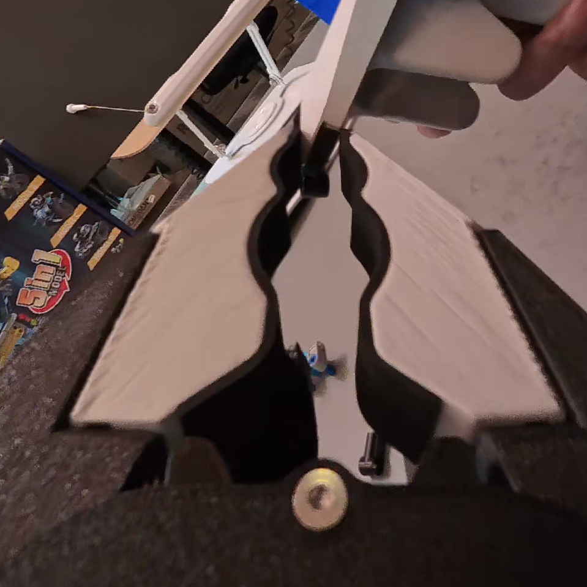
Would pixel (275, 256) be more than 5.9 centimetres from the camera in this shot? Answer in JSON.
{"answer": true}
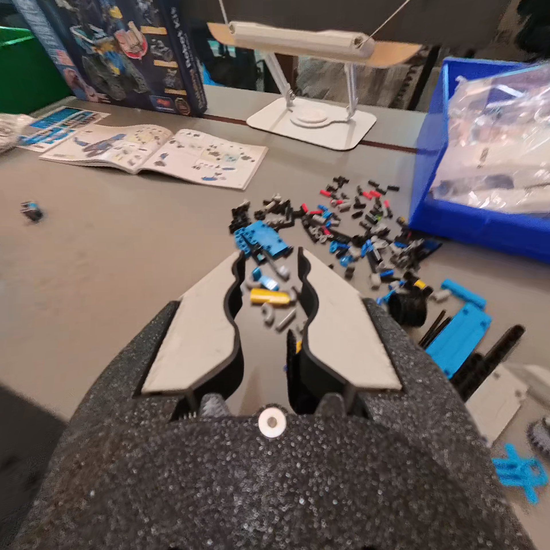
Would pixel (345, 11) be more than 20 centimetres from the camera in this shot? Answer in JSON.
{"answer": true}
